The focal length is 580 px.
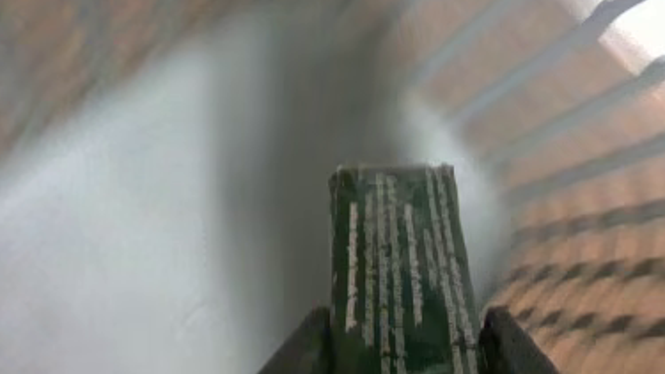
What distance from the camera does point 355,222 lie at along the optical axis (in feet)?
0.310

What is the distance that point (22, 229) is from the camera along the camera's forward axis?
0.294 m

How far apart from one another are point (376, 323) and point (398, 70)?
0.293 meters

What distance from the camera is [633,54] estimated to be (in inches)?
9.49

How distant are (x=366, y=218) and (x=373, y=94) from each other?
28.6 centimetres

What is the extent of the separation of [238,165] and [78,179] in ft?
0.263

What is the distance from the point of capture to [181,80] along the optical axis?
0.336 meters

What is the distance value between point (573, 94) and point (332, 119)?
147 millimetres

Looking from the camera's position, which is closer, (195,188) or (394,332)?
(394,332)

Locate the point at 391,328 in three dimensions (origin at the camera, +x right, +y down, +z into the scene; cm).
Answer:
(0.8, 2.0, 8.3)

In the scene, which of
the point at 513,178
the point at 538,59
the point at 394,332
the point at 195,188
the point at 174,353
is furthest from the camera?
the point at 513,178

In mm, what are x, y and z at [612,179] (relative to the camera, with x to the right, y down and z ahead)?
(151, -3, 296)

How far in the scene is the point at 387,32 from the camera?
34.1 cm

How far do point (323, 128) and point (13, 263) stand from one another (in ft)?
0.567

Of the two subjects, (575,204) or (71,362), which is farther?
(575,204)

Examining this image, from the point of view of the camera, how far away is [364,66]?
37.3cm

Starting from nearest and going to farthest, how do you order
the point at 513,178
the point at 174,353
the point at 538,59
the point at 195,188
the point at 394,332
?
the point at 394,332 < the point at 538,59 < the point at 174,353 < the point at 195,188 < the point at 513,178

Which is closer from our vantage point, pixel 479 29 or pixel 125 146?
pixel 479 29

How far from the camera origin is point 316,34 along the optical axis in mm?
371

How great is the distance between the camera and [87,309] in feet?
0.972

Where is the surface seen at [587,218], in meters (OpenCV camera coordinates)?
(0.147, 0.019, 0.319)

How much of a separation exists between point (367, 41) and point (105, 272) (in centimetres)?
19.7

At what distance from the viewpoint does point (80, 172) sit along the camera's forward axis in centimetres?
30.7
